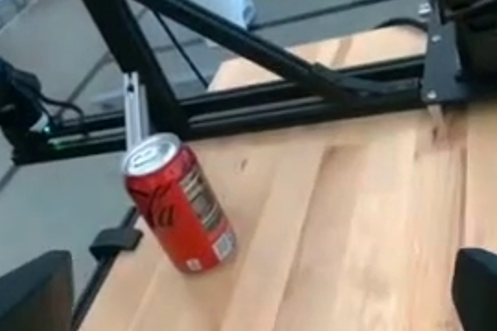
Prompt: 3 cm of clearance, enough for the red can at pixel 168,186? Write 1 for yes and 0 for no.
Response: 0

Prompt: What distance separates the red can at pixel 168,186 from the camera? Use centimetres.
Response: Looking through the camera, the red can at pixel 168,186 is about 48.2 cm away.

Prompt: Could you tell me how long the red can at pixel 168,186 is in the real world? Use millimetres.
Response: The longest measurement of the red can at pixel 168,186 is around 130 mm.

